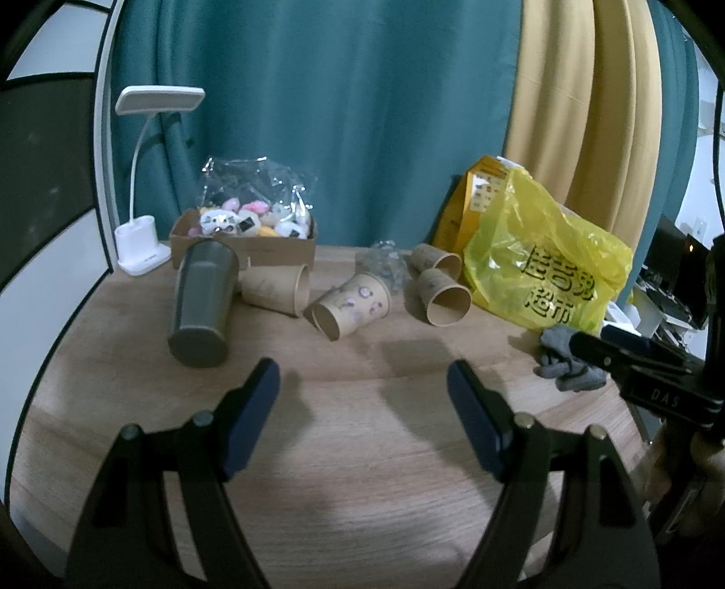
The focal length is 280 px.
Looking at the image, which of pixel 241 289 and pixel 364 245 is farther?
pixel 364 245

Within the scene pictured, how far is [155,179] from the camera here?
375mm

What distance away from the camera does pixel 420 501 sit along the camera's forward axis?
19.5cm

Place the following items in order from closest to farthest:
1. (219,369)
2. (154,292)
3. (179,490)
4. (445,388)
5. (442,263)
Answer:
(179,490)
(219,369)
(445,388)
(154,292)
(442,263)

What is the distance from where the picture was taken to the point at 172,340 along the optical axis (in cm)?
23.5

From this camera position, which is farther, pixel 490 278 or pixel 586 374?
pixel 490 278

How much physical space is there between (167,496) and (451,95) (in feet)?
2.327

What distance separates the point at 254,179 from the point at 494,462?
49.1 cm

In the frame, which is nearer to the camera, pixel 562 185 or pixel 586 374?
pixel 586 374

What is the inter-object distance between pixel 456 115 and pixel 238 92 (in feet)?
1.348

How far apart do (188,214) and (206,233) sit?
0.123 metres

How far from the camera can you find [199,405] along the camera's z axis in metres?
0.234

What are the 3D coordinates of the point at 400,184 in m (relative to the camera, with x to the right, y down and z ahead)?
(0.083, -0.223, 0.526)

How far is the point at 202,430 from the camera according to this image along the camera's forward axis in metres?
0.067

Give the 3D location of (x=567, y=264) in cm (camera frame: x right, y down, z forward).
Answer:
(37.8, -5.7, 40.4)

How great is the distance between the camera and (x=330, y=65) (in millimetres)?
363

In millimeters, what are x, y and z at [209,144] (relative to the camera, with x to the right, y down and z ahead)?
(-272, -274, 398)

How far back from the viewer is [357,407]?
0.908 ft

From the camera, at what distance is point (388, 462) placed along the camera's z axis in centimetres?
22.7

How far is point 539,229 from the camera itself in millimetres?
394

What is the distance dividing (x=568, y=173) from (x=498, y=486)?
2.512ft

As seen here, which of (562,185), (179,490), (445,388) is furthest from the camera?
(562,185)

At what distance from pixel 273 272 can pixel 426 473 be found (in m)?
0.297
